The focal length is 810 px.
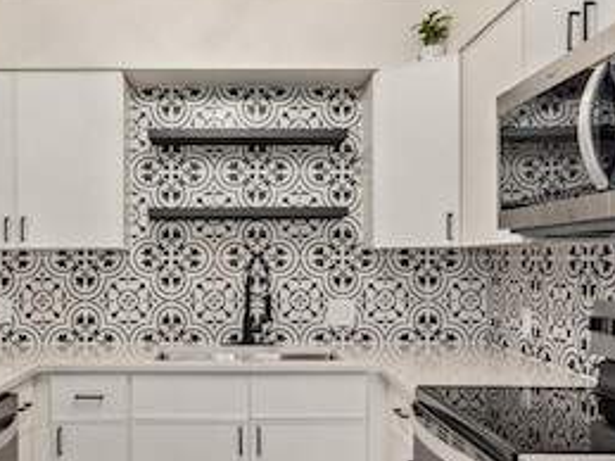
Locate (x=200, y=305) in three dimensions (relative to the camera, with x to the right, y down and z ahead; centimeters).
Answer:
(-49, 34, 363)

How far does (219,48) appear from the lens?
3.46 m

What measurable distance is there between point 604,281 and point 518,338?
790 mm

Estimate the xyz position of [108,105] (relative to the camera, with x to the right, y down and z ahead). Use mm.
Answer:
(-834, -516, 3319)

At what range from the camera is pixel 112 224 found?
3.30 m

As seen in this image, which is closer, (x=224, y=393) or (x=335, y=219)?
(x=224, y=393)

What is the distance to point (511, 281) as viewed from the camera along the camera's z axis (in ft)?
11.2

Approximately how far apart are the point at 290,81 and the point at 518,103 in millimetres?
1614

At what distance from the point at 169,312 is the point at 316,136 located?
102cm

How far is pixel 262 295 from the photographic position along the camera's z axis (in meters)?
3.65

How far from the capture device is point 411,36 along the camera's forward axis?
3575 mm

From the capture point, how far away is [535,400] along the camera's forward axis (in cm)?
219

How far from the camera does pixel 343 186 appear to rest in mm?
3718

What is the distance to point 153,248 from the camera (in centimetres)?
362

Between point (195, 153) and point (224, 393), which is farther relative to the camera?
point (195, 153)

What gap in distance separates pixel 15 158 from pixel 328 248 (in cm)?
142

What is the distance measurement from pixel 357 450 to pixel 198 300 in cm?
103

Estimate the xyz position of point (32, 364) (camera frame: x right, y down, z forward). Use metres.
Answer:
(-1.03, 0.50, 2.92)

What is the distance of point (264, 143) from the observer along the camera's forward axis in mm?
3651

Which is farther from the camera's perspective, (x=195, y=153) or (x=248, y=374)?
(x=195, y=153)

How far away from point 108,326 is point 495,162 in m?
1.87
